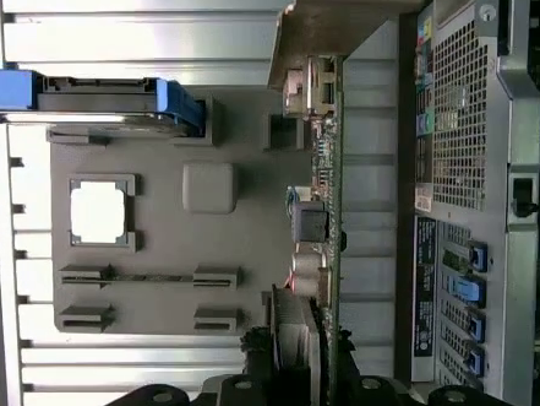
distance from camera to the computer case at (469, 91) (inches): 11.3
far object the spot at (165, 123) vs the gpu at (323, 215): spot at (165, 123)
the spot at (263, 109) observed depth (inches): 15.8
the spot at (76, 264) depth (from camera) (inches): 16.0
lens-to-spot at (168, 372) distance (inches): 16.6
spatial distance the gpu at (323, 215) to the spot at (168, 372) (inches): 13.4
